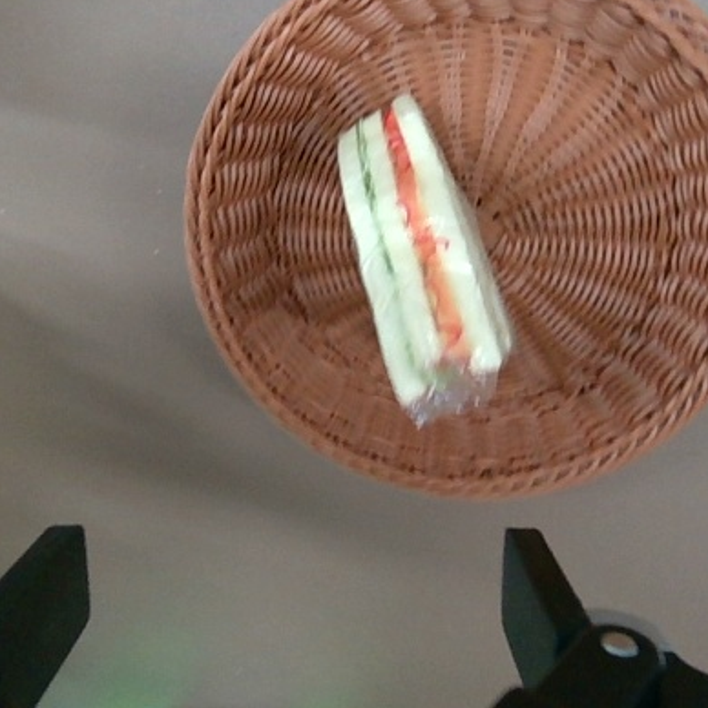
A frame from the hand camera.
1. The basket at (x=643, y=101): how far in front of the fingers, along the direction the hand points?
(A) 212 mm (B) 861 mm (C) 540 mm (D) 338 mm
(A) 212 mm
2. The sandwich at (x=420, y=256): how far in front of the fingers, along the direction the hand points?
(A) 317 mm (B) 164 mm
(B) 164 mm
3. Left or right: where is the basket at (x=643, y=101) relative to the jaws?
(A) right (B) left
(A) right
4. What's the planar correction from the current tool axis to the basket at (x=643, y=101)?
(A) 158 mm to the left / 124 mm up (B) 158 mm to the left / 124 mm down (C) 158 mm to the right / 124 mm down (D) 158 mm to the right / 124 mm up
(D) 158 mm to the right / 124 mm up
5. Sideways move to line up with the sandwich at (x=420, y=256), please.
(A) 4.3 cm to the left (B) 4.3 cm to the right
(B) 4.3 cm to the right
